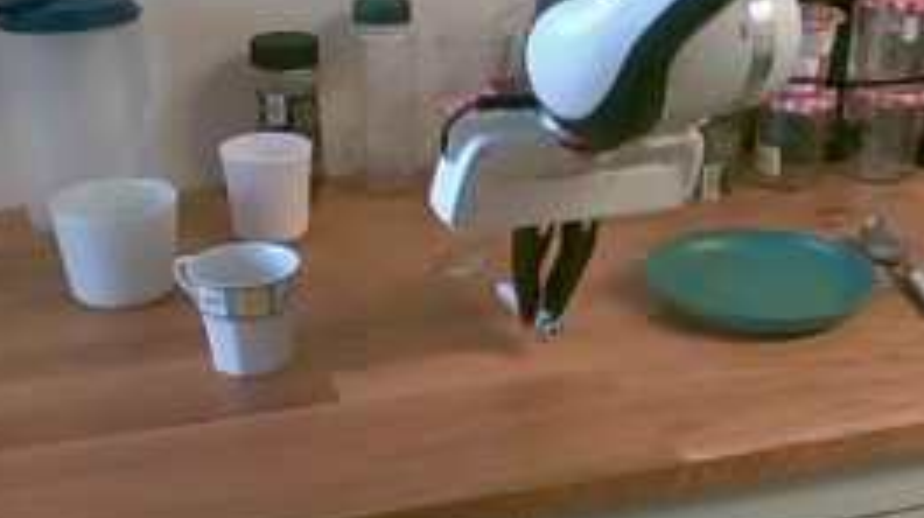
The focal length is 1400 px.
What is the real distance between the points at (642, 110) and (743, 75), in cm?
8.5
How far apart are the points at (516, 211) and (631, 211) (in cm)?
9.6
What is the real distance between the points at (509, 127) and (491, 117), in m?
0.01
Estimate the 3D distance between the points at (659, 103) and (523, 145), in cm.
17.3
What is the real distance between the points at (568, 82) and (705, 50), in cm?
8.1
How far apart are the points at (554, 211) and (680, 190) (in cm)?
10.2
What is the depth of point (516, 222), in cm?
96.7
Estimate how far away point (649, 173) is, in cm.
99.1
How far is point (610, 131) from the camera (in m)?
0.78
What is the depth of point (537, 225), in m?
0.99
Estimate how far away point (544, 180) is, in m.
0.96
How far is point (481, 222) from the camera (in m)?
0.95
